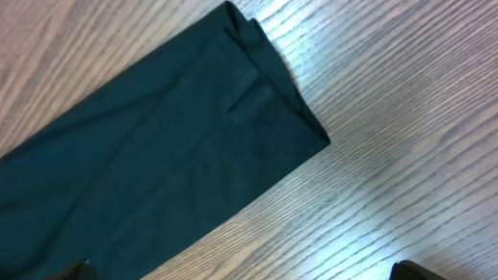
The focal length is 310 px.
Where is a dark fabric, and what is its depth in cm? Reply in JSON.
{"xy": [145, 166], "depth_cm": 29.5}
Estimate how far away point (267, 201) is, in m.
0.29
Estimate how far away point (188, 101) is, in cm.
27.1
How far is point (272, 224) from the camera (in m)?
0.29
